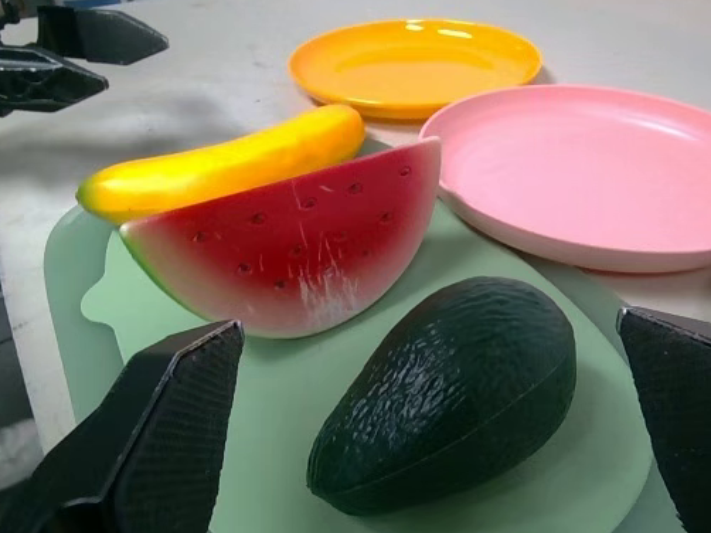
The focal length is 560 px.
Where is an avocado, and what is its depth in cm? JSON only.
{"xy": [466, 387], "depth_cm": 14.7}
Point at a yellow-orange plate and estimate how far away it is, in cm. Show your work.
Pixel: (391, 68)
Opposite edges: (291, 69), (537, 69)
Apparent size = 537 - 291 = 246 px
Real size ≈ 18.7 cm
Distance = focal length × real size / apparent size = 560 × 18.7 / 246 = 42.6 cm
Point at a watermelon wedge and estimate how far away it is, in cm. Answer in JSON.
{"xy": [288, 257], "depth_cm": 20.6}
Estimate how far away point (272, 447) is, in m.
0.175
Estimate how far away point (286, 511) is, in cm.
15.7
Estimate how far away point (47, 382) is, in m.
0.207
